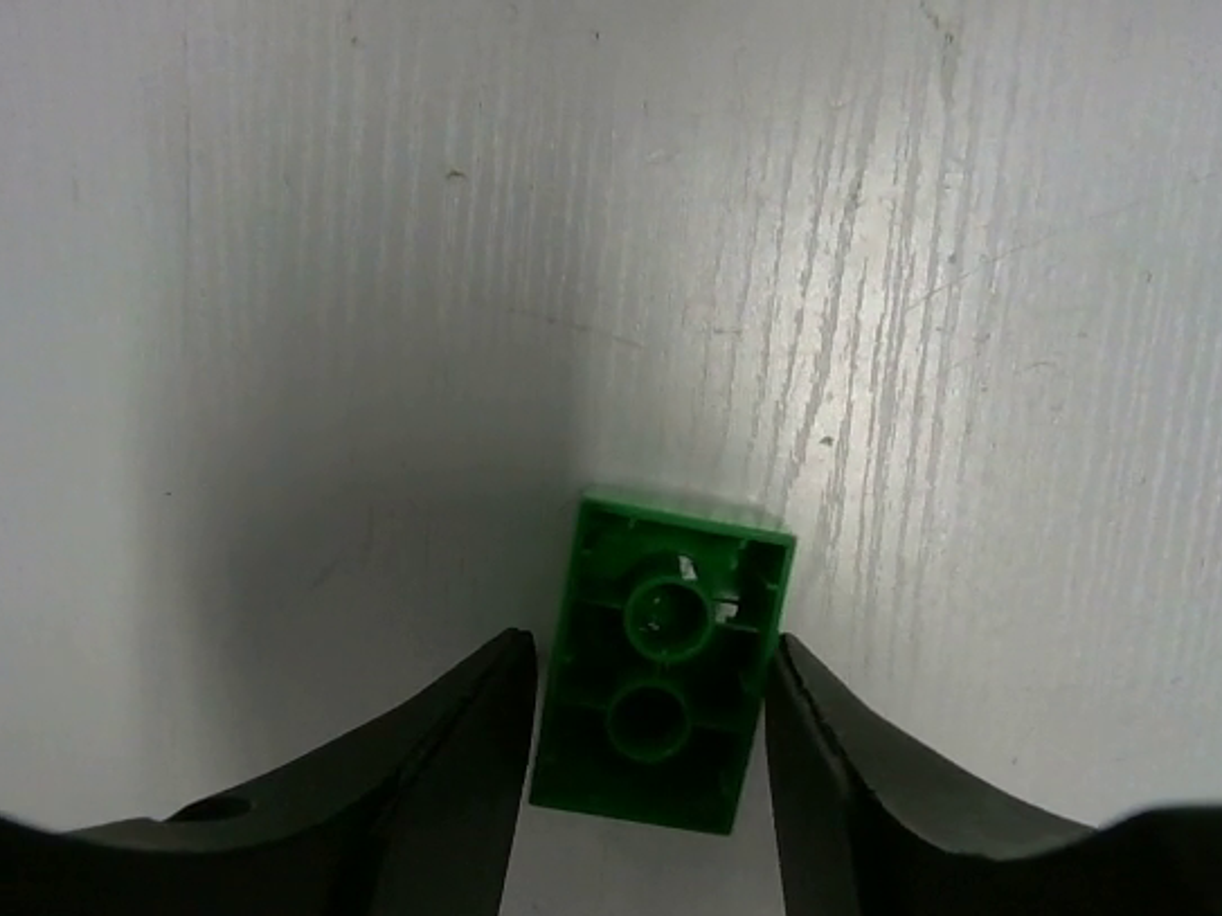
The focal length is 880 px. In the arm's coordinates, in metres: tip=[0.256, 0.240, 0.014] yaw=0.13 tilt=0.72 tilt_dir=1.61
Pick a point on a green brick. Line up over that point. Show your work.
Green brick: pixel (660, 631)
Spot straight below the gripper: (647, 651)
Error right in the picture: about 0.001 m
Error up in the picture: about 0.008 m
Picture right, in the arm's axes = (cos(yaw), sin(yaw)) = (cos(0.13), sin(0.13)) = (0.992, 0.130)
Picture up, in the arm's axes = (-sin(yaw), cos(yaw)) = (-0.130, 0.992)
Move = error right * picture right + error up * picture up = 0.001 * (0.992, 0.130) + 0.008 * (-0.130, 0.992) = (0.000, 0.008) m
New position = tip + move = (0.256, 0.240) + (0.000, 0.008) = (0.256, 0.248) m
Distance to move = sqrt(0.000^2 + 0.008^2) = 0.008 m
Lined up before the move (within 0.02 m)? 0.008 < 0.02, so yes
